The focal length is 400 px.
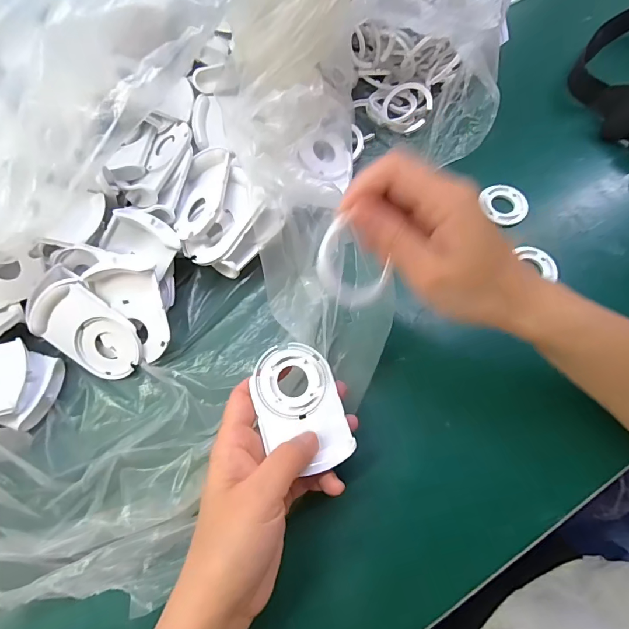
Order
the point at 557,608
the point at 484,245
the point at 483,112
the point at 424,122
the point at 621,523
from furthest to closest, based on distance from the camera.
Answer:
the point at 621,523 > the point at 424,122 > the point at 483,112 > the point at 557,608 > the point at 484,245

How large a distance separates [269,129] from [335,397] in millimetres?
201

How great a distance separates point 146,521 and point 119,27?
0.41 m

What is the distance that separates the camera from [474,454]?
11.53 inches

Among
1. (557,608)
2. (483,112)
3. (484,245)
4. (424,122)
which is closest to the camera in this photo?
(484,245)

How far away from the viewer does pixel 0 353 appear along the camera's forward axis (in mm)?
321

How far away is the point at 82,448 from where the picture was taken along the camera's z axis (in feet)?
0.97

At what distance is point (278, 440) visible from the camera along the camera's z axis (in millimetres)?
255

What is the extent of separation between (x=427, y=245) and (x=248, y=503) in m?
0.17

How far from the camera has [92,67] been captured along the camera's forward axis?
35.0 cm

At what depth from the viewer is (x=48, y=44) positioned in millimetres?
322

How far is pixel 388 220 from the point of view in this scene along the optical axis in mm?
218

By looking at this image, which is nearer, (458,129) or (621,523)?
(458,129)

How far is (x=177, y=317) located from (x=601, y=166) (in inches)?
17.91

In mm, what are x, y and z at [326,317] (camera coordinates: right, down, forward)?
(10, 2, 321)

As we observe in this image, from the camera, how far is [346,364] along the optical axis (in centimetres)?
31.4

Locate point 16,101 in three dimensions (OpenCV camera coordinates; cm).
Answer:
(-22.8, -16.3, 30.5)

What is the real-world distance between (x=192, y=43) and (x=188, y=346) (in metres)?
0.22

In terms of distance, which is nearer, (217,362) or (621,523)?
(217,362)

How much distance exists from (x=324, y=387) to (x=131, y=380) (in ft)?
0.54

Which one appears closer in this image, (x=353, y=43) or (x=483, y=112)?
(x=483, y=112)

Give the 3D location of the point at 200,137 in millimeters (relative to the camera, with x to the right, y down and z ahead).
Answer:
(-106, -164, 370)

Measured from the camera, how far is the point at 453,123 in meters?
0.39
